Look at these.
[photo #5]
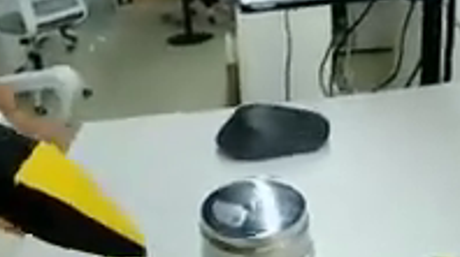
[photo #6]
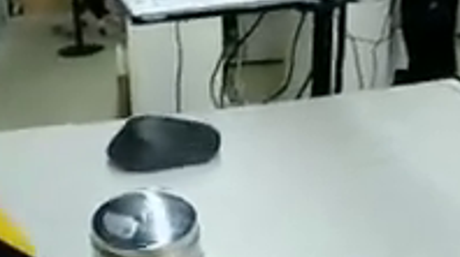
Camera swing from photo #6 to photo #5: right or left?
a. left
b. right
a

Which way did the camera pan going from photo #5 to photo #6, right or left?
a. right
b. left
a

